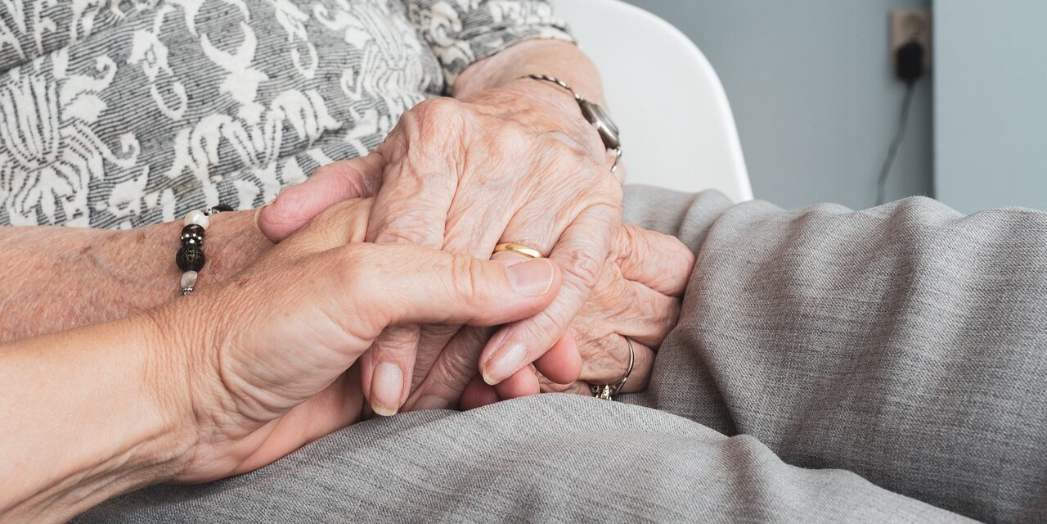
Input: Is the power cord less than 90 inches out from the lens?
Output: yep
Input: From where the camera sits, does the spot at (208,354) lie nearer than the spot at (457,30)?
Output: yep
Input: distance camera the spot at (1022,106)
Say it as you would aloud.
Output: fifty-three inches
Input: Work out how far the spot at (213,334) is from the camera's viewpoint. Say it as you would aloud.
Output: twenty-three inches
